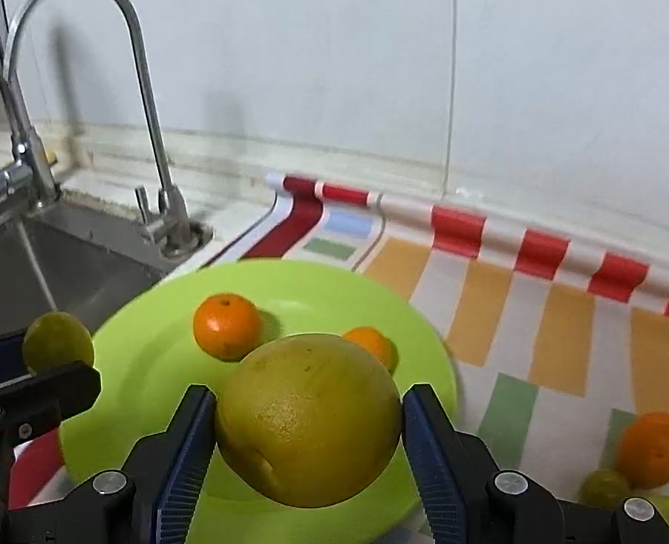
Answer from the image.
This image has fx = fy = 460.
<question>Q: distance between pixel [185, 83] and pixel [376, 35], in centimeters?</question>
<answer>21.7</answer>
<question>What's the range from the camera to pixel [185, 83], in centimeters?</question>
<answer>42.7</answer>
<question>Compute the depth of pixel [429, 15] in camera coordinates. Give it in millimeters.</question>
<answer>289</answer>
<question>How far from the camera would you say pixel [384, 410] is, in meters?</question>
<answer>0.110</answer>
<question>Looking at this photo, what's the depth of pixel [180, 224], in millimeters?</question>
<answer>399</answer>
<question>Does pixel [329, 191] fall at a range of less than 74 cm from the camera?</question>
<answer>yes</answer>
